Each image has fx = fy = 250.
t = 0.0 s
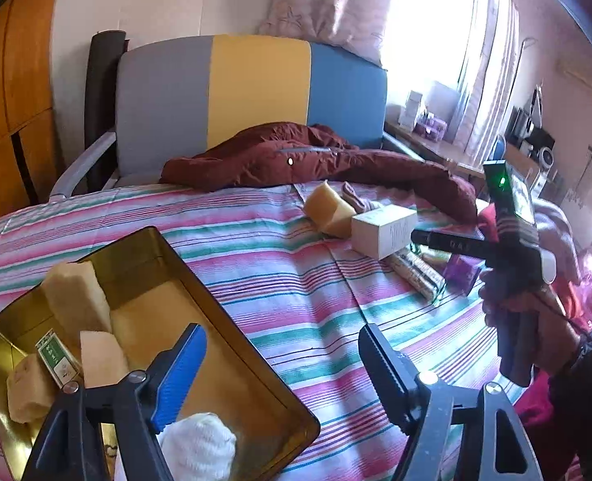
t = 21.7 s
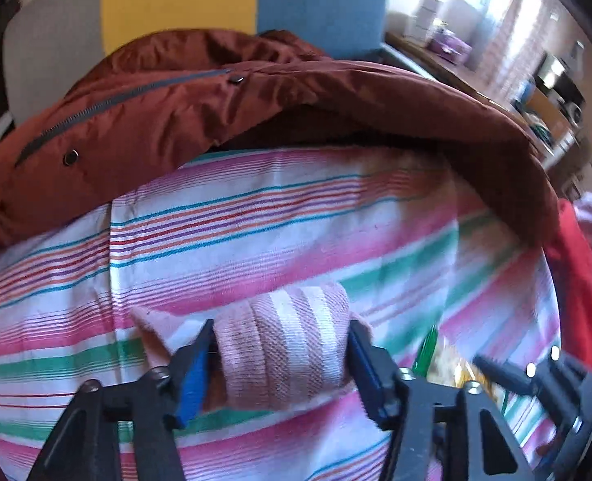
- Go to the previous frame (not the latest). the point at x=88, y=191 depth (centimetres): 82.8
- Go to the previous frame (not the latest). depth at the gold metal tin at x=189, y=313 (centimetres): 23.8
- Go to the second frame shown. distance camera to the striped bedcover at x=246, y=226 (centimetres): 15.2
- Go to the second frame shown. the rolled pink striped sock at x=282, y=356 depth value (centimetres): 8.3
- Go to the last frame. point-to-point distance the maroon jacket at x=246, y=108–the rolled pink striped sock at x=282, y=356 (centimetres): 14.9
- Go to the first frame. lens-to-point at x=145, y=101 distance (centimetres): 69.2
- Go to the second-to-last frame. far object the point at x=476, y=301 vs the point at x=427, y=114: point at x=427, y=114
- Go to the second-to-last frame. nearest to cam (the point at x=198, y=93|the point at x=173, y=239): point at x=173, y=239
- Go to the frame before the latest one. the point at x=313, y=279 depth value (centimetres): 30.7
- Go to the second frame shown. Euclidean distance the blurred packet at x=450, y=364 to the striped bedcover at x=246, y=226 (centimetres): 15.5
